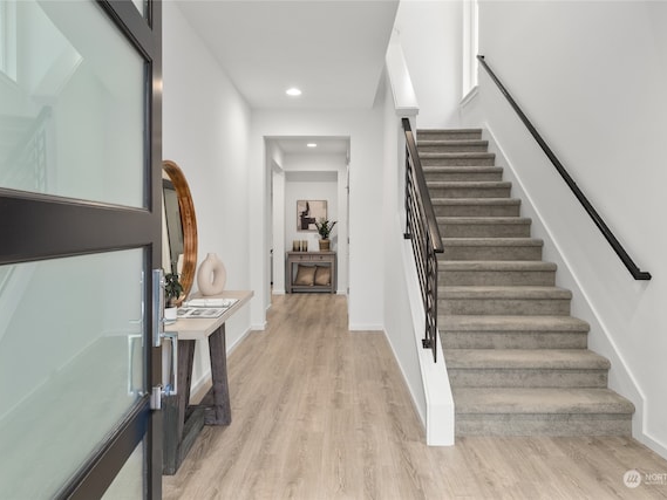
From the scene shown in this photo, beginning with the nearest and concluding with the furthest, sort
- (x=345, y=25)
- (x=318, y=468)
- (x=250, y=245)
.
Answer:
1. (x=318, y=468)
2. (x=345, y=25)
3. (x=250, y=245)

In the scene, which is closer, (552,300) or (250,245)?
(552,300)

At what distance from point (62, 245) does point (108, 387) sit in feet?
1.31

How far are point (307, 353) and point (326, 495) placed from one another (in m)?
2.32

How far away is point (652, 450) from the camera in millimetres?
2273

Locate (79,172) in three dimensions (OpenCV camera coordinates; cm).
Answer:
(-44, -13, 77)

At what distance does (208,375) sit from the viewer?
3.58 meters

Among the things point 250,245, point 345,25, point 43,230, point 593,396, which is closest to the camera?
point 43,230

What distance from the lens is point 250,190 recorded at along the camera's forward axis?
527cm

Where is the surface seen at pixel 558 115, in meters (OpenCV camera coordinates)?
(1.67, -1.00, 3.35)

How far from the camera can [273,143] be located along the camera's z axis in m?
6.69

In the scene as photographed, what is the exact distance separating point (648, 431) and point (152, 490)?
2.43 m

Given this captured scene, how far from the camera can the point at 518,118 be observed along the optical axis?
13.3ft

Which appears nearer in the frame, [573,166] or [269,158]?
[573,166]

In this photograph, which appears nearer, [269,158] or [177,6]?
[177,6]

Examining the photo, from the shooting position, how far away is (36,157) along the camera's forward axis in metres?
0.65

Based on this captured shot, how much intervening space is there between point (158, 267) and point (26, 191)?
0.53 metres

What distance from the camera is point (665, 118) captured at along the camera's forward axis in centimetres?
221

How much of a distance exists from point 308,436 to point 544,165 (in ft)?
8.90

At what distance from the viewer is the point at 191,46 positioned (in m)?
3.09

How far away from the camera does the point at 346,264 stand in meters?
8.14

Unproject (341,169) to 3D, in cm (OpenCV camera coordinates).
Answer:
(15, -148, 825)

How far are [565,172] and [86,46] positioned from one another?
120 inches
